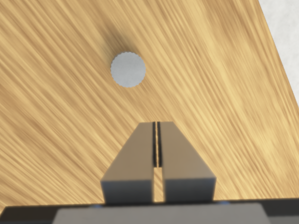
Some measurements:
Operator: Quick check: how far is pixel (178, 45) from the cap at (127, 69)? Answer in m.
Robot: 0.068 m.
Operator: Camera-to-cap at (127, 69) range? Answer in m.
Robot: 0.235 m.
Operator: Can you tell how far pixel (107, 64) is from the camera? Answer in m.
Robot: 0.247 m.
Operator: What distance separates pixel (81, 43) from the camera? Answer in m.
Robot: 0.235 m.
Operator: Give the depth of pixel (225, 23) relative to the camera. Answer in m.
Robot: 0.256 m.
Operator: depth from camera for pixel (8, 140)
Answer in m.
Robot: 0.255 m.
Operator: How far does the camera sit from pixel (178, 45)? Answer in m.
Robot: 0.255 m.
